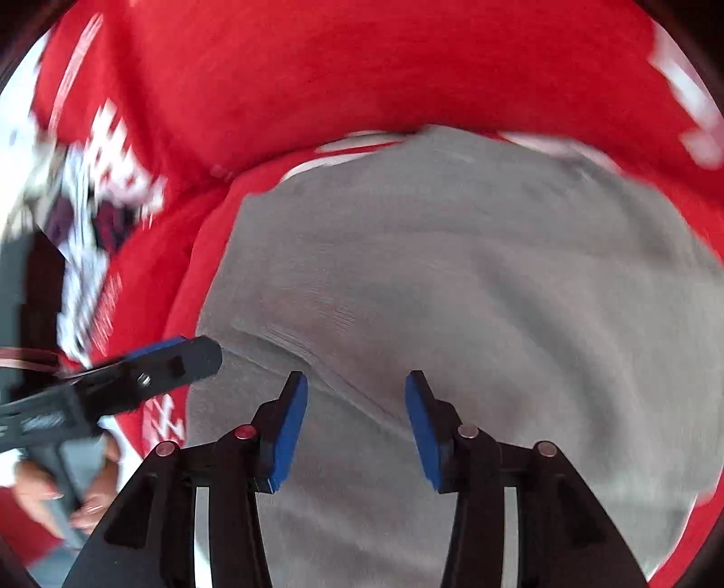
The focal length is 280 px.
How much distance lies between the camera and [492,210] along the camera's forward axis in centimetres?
16.2

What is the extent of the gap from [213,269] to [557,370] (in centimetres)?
34.4

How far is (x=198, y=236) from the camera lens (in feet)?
1.147

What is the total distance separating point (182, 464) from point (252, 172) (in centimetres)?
32.8

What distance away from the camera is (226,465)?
2.56 inches

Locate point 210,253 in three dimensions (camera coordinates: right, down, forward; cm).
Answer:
(-18.4, -7.1, 31.6)

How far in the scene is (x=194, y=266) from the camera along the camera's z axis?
330 millimetres

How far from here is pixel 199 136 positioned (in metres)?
0.233

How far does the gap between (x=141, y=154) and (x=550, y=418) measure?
544 millimetres

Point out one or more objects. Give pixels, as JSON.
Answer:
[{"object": "garment", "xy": [474, 280]}]

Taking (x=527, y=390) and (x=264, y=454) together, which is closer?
(x=264, y=454)

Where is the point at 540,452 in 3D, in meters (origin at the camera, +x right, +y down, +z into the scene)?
(0.059, 0.046, 0.065)

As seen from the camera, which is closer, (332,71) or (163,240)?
(332,71)

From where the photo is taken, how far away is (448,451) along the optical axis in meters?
0.074

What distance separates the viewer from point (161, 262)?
0.390m

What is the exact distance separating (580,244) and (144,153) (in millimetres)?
524

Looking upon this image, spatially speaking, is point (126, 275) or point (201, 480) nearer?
point (201, 480)

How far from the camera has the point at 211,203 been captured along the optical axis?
1.278 feet
